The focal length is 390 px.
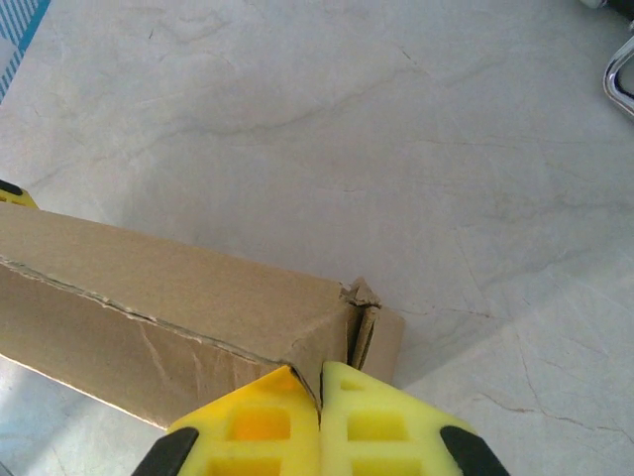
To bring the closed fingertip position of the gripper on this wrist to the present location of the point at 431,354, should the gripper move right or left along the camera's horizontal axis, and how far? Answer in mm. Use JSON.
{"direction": "right", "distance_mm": 72}

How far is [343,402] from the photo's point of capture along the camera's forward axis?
2.84 inches

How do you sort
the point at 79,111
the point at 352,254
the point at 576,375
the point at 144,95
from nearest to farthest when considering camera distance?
the point at 576,375 < the point at 352,254 < the point at 144,95 < the point at 79,111

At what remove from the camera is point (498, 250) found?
24.0cm

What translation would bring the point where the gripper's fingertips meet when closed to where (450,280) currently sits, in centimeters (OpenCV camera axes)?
(8.6, -0.9, 15.4)

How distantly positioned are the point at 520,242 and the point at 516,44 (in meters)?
0.141

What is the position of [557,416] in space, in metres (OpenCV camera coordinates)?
(0.133, 0.096, 0.210)

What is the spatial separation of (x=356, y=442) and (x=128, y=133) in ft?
1.363

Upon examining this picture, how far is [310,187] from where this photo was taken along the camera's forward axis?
11.88 inches

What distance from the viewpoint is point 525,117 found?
0.253 metres

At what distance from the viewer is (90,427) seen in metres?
0.327

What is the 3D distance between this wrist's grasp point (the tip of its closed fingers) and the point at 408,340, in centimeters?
16.9

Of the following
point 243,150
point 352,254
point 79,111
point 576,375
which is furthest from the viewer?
point 79,111

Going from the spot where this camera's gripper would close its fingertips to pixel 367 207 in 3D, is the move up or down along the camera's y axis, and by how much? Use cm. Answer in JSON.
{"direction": "up", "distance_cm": 5.8}

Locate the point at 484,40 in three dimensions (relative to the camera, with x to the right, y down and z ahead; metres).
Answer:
(0.124, -0.143, 0.276)

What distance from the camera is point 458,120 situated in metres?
0.270

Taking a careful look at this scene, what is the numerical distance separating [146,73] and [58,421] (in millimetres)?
348

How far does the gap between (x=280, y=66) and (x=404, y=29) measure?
0.355 feet

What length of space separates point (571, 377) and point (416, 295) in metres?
0.094

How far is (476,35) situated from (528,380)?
236mm

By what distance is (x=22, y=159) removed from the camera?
460 mm

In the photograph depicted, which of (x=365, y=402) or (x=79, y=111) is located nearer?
(x=365, y=402)

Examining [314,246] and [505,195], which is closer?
[505,195]

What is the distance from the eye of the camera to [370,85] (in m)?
0.303

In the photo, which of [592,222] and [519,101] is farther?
[519,101]

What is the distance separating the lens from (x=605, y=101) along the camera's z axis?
0.237 meters

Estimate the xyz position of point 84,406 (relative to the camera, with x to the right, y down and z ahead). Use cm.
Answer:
(-19.8, 14.5, 33.6)
